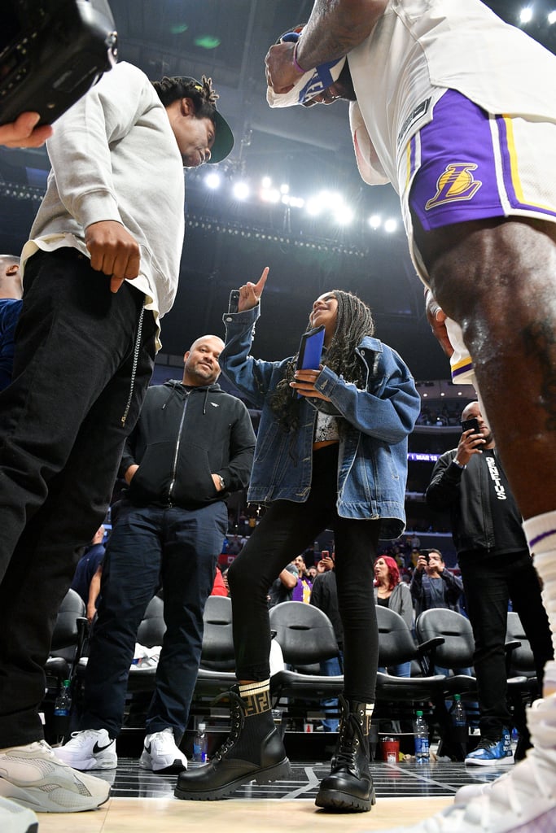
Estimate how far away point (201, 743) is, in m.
3.260
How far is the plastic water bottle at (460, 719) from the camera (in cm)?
391.0
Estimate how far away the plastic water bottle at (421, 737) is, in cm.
395.5
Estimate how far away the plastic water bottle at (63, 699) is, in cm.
352.7
